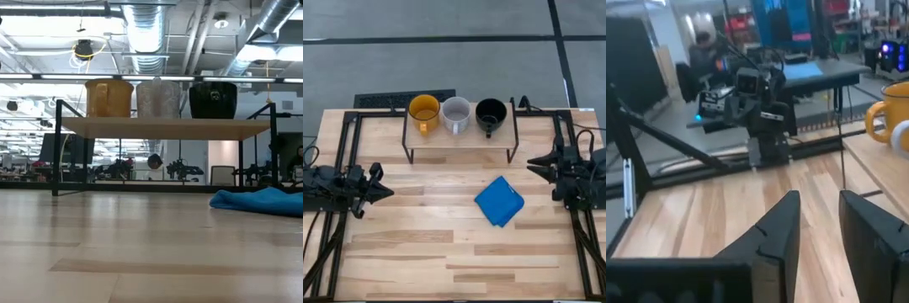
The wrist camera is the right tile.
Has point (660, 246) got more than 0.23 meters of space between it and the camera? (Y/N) Y
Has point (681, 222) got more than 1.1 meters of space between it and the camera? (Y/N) N
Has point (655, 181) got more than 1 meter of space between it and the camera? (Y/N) N
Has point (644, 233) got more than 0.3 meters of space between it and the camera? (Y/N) Y
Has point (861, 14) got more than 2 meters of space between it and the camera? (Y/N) Y
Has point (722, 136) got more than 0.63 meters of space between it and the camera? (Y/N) Y
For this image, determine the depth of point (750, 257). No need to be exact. Around 0.06 meters.
